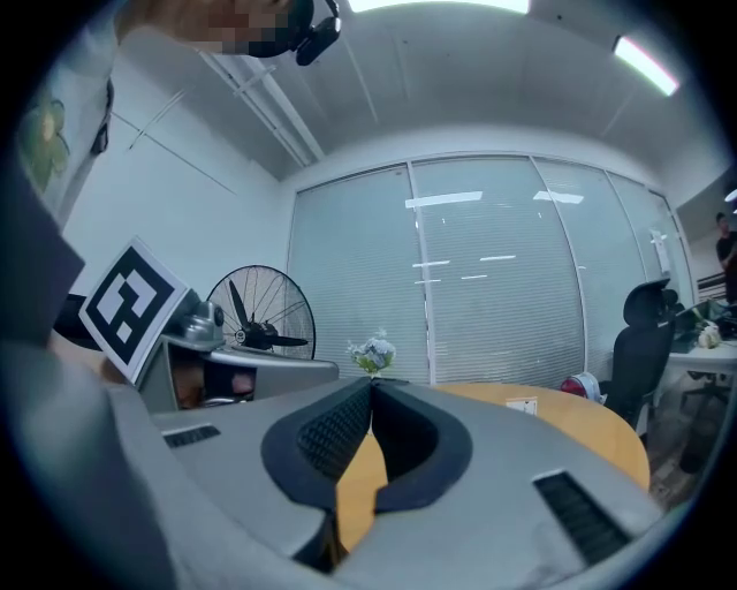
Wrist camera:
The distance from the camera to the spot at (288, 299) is 92.6 cm.
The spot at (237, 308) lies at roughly 87.5 cm from the camera.
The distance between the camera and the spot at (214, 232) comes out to 101.6 cm.
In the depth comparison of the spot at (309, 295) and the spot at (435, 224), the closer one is the spot at (435, 224).
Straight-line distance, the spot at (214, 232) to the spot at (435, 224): 163.2 cm.
